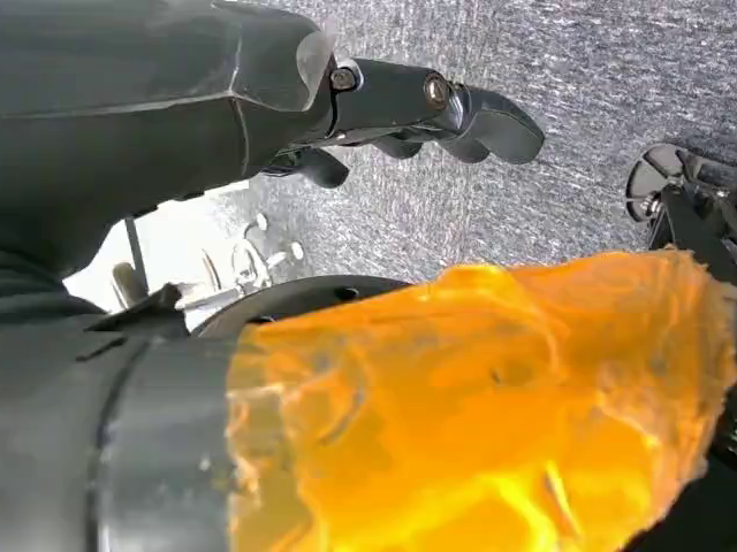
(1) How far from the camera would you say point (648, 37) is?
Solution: ~50.8 cm.
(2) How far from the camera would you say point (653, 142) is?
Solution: ~53.7 cm.
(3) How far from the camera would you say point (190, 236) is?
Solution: ~186.9 cm.
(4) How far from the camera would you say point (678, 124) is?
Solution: ~51.1 cm.
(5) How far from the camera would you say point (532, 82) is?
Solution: ~63.6 cm.
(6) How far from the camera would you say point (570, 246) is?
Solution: ~66.8 cm.
